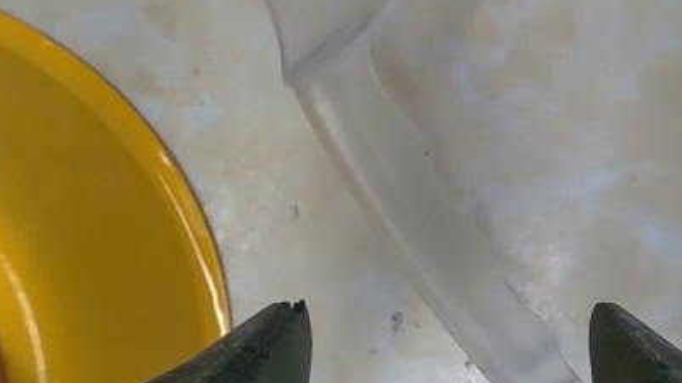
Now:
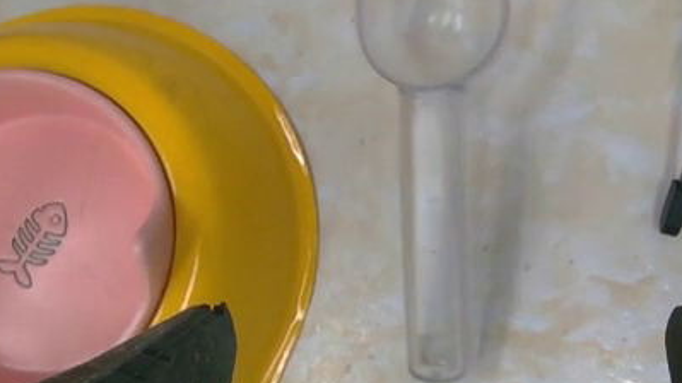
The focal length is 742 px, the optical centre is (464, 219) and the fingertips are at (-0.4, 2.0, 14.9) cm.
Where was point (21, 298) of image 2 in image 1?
out of view
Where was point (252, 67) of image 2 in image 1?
[119, 89]
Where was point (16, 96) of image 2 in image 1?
out of view
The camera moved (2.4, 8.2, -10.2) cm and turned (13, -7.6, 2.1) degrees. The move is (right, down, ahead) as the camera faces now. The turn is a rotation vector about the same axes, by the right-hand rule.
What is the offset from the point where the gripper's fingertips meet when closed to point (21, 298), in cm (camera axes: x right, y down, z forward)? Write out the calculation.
Match in image 1: out of view, so can't triangulate
Depth by eye ≈ 29.7 cm
Right of the camera ≈ -17.9 cm
Down from the camera ≈ 3.2 cm
From the fingertips = (right, down, depth) - fingertips = (-17.9, 3.2, 29.7) - (-0.4, 2.0, 14.9) = (-17.5, 1.2, 14.8) cm
Would closing now pinch that exact spot? no
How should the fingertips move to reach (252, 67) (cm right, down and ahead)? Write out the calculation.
Match in image 1: (119, 89)
Lens distortion: small
With the camera's turn undone = (119, 89) rotated by (-13, 7.6, -2.1) degrees = (235, 271)
Parallax in y = 271 - 67 = 204 px
Pixels from centre = 271 - 219 = 52 px
Depth = (focal length * move down - pixels from centre * move ahead) / parallax = (742 * 8.2 - 52 * (-10.2)) / 204 = (6084.4 - (-530.4)) / 204 = 6614.8 / 204 = 32.4 cm
Right of the camera = (x - centre x) * depth / focal length = (252 - 464) * 32.4 / 742 = -9.3 cm
Down from the camera = (y - centre y) * depth / focal length = (67 - 219) * 32.4 / 742 = -6.6 cm
From the fingertips = (right, down, depth) - fingertips = (-9.3, -6.6, 32.4) - (-0.4, 2.0, 14.9) = (-8.9, -8.6, 17.5) cm
Would closing now pinch that exact spot? no
